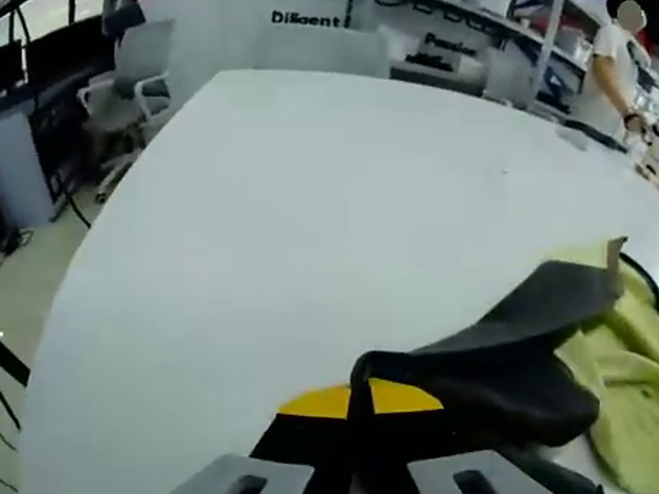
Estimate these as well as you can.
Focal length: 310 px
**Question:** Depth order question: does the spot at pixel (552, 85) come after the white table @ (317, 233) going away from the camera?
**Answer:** yes

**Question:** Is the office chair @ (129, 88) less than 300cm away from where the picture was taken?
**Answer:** yes

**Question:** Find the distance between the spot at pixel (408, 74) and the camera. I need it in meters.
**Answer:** Depth: 2.037m.

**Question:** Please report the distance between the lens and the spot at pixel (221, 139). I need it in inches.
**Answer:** I'd say 13.9in.

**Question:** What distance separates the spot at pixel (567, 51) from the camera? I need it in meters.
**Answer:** About 1.675m from the camera.

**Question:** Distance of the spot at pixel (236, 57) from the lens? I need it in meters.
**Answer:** Maybe 1.930m.

